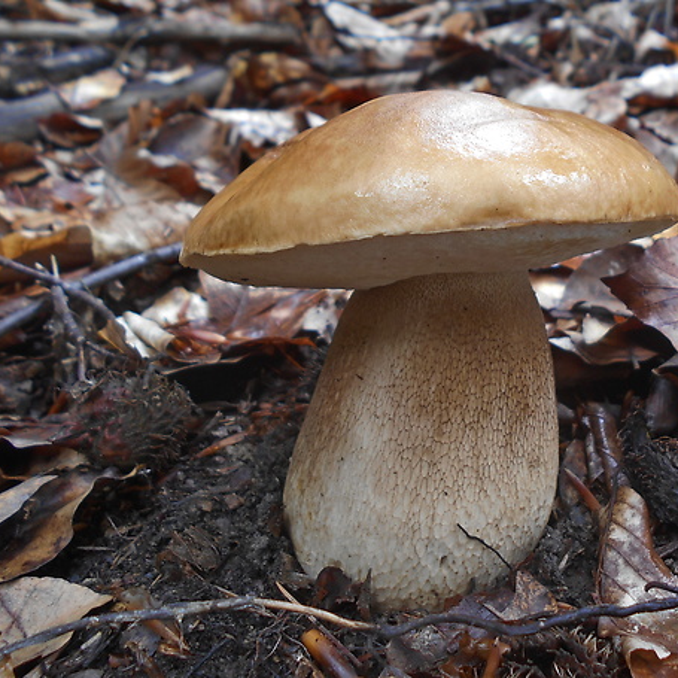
the dead stick located at (134, 32) camera range (mm)	477
est. distance the bolete mushroom located at (428, 319) to the dead stick located at (134, 32) (mm)	403
more remote of the bolete mushroom located at (428, 319) and the point at (546, 140)	bolete mushroom located at (428, 319)
the point at (6, 401) distance to camera (mm)	225
measured distance the point at (453, 558) to the point at (438, 540) (mm)	6
range to the point at (453, 558) (mm)	165
measured distance the point at (6, 401) to the point at (546, 140) (mm)	179
the point at (438, 540) depth value (mm)	164
